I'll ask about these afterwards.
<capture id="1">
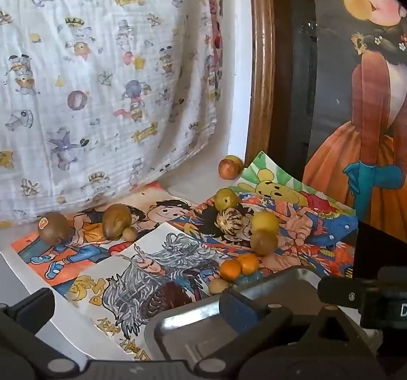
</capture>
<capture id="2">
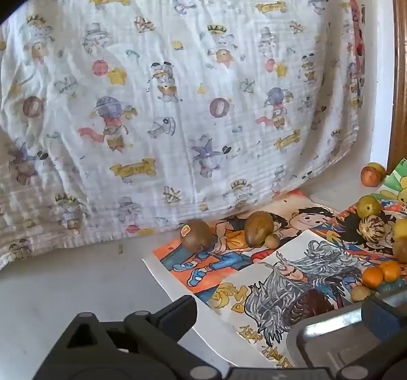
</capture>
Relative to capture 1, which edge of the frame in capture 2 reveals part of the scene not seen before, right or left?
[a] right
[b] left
[b] left
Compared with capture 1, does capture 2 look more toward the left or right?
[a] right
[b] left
[b] left
